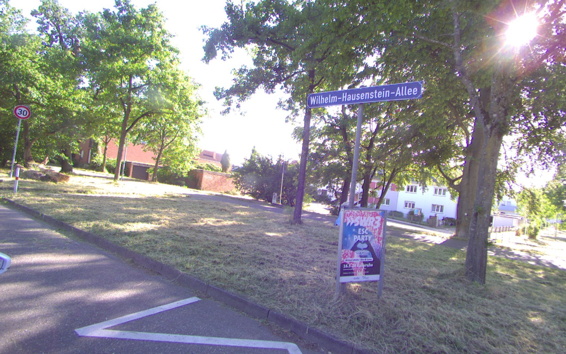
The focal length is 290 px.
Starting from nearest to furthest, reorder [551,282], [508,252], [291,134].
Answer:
[551,282], [508,252], [291,134]

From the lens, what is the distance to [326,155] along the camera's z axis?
26490 mm

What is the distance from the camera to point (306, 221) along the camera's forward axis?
12.3m

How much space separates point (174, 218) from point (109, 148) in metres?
40.5

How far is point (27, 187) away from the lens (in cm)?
1147

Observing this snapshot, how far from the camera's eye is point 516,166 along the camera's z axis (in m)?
17.6

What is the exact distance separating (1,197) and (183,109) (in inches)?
403

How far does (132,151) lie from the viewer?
147 ft

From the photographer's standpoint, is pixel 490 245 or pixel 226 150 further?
pixel 226 150

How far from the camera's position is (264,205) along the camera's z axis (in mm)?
19613

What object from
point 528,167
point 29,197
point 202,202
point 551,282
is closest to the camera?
point 551,282

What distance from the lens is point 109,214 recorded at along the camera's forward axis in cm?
748

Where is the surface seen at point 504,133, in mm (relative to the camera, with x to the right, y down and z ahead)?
(3610, -810, 4770)

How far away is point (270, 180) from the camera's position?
73.2ft

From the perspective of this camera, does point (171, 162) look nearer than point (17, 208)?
No

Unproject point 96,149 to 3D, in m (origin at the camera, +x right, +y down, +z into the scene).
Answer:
(-25.86, -4.67, 40.02)

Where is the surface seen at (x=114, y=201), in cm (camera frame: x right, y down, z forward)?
(-615, 60, 1055)

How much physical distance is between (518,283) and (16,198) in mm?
13046

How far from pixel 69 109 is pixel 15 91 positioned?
271cm

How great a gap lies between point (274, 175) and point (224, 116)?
41.4ft

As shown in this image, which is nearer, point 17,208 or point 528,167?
point 17,208

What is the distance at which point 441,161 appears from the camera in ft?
55.2

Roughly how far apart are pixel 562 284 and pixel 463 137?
11.7 metres
